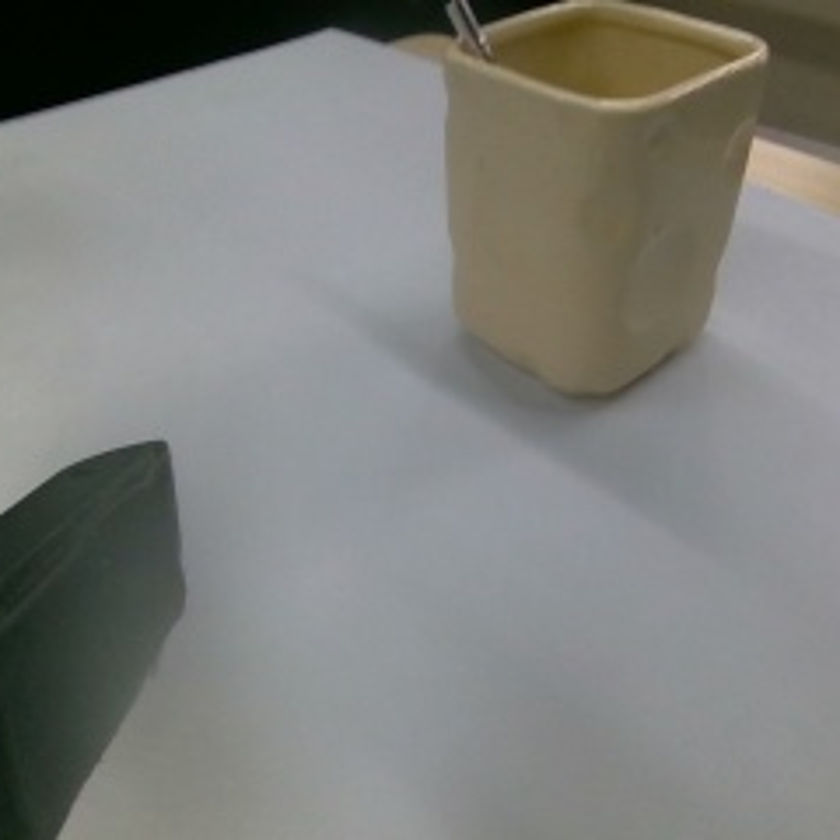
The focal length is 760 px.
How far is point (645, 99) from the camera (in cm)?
20.0
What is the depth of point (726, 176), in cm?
24.2
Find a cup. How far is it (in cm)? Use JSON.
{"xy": [600, 194], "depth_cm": 21.4}
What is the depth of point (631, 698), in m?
0.194
